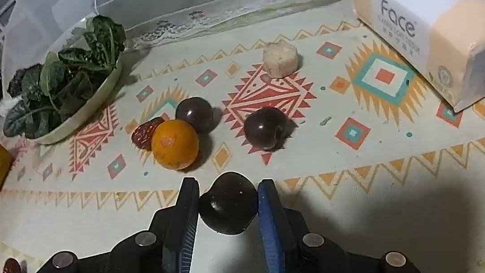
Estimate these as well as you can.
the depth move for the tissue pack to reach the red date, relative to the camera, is farther
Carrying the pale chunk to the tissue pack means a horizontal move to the right in the frame.
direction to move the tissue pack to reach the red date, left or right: left
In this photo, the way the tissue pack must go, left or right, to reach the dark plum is left.
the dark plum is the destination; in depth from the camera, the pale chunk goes closer
